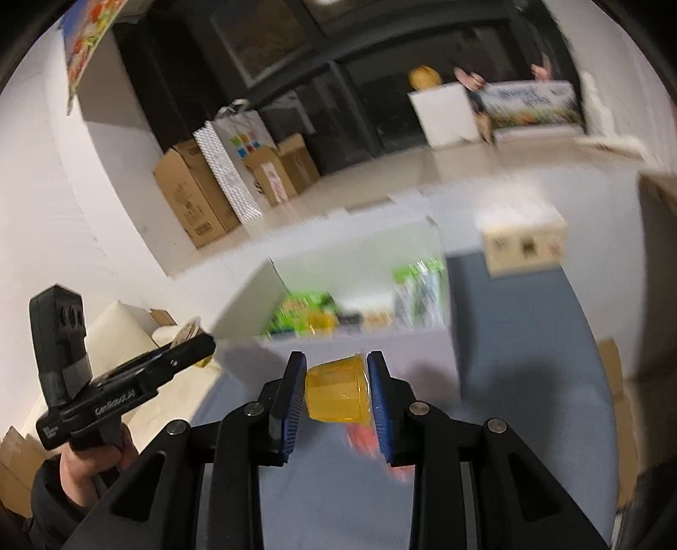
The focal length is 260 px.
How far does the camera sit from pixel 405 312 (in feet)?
0.93

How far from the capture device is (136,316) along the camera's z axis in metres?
1.13

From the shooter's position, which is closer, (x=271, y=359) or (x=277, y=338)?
(x=277, y=338)

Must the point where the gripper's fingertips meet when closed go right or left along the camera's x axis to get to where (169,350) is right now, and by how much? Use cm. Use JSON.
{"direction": "left", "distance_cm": 12.0}

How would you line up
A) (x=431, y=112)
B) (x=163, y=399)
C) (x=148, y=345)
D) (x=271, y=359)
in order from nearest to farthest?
1. (x=271, y=359)
2. (x=431, y=112)
3. (x=163, y=399)
4. (x=148, y=345)

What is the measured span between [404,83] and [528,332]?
2.863 ft

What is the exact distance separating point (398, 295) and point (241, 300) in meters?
0.23

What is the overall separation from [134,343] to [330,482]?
1246 millimetres

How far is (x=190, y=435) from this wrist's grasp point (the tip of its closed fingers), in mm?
79

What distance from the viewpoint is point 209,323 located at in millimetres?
927

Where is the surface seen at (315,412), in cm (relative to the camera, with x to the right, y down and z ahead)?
(-0.8, 5.6, 11.2)

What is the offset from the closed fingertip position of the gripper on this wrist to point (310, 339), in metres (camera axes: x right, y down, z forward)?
(-0.020, 0.002, 0.083)

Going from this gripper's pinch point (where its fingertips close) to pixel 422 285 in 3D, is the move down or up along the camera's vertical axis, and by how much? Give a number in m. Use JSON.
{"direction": "up", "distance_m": 0.045}

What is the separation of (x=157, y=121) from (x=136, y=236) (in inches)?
21.55

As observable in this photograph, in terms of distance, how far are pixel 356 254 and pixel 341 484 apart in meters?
0.30

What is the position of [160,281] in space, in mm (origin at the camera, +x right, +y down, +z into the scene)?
(-700, -47, 888)

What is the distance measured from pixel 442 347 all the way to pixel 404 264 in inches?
8.18

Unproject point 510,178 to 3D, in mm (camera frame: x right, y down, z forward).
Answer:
(279, -181, 313)

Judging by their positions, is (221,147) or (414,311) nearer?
(414,311)

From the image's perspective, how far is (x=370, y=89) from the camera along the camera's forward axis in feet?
2.33

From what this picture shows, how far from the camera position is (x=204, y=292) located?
80.3 centimetres

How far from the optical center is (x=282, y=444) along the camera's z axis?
0.236 feet

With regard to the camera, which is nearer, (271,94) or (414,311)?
(414,311)

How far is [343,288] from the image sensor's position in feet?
1.42

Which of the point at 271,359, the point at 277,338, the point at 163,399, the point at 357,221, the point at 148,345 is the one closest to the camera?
the point at 277,338

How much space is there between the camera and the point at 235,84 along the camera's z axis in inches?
33.87

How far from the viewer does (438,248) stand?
13.35 inches
